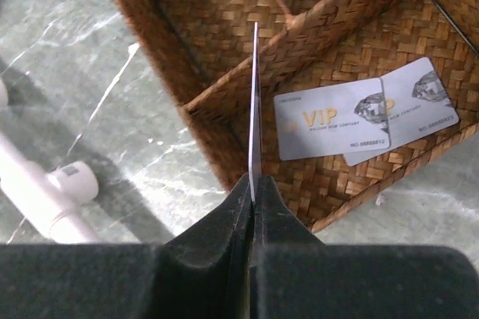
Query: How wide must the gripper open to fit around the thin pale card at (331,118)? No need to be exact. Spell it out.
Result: five centimetres
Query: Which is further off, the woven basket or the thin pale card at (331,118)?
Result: the thin pale card
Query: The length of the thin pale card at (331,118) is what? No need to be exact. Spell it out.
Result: nine centimetres
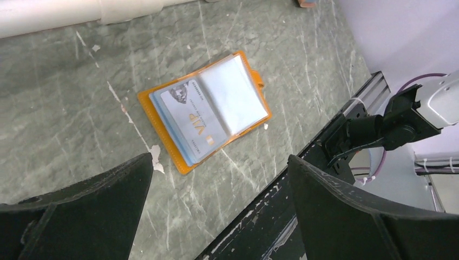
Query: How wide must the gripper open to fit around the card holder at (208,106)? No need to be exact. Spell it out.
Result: ten centimetres
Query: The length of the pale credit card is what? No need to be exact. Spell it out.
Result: nine centimetres
